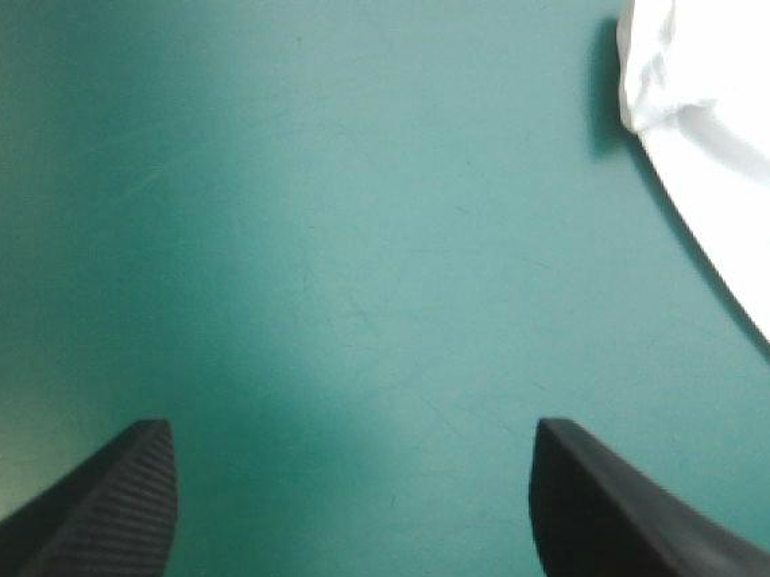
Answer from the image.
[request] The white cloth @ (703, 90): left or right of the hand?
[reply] right
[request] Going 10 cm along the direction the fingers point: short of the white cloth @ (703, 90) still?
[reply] yes
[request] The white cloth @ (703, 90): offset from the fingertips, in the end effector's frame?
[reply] right by 15.7 cm, up by 4.9 cm and forward by 21.1 cm
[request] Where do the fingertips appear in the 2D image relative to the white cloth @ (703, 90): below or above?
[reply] below
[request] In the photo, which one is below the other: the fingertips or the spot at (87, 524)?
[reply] the spot at (87, 524)
